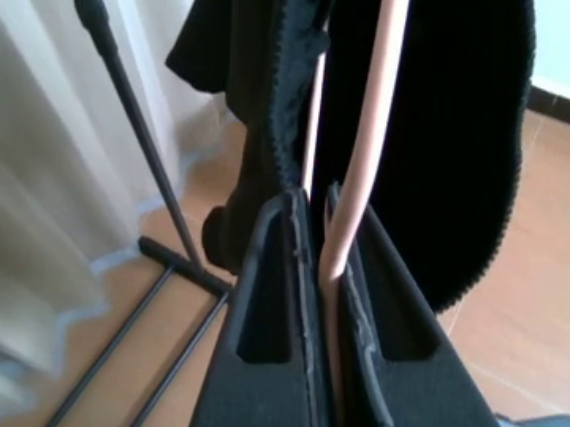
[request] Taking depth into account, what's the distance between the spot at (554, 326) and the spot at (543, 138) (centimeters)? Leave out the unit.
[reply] 56
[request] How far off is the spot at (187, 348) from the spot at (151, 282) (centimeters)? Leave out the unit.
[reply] 21
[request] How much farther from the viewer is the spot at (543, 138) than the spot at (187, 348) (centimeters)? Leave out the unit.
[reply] 28
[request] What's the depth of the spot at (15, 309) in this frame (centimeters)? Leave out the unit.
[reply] 102
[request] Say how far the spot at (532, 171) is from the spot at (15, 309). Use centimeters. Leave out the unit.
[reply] 131
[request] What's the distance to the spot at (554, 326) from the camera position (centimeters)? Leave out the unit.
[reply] 116
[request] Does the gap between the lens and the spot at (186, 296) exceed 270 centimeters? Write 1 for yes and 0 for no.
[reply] 0
